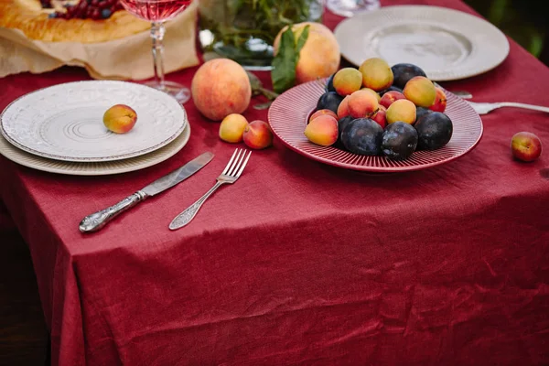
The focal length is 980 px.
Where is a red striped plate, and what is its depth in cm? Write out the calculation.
Location: (306, 103)
Endpoints: (270, 123), (477, 144)
Apparent size = √((477 - 270)² + (144 - 123)²) = 208 px
Real size ≈ 25.2 cm
Distance from the camera = focal length × real size / apparent size = 980 × 25.2 / 208 = 118.7 cm
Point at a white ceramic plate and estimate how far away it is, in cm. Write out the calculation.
Location: (424, 40)
Endpoints: (336, 31), (508, 49)
Apparent size = √((508 - 336)² + (49 - 31)²) = 173 px
Real size ≈ 27.1 cm
Distance from the camera = focal length × real size / apparent size = 980 × 27.1 / 173 = 153.5 cm
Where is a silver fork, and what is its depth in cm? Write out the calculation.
Location: (221, 179)
Endpoints: (173, 229), (250, 151)
Apparent size = √((250 - 173)² + (229 - 151)²) = 110 px
Real size ≈ 12.9 cm
Distance from the camera = focal length × real size / apparent size = 980 × 12.9 / 110 = 114.9 cm
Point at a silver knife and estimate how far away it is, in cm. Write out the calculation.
Location: (144, 193)
Endpoints: (80, 230), (212, 155)
Apparent size = √((212 - 80)² + (230 - 155)²) = 152 px
Real size ≈ 17.2 cm
Distance from the camera = focal length × real size / apparent size = 980 × 17.2 / 152 = 110.9 cm
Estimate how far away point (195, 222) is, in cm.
108.5
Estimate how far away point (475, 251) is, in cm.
118.6
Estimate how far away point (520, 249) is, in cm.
120.4
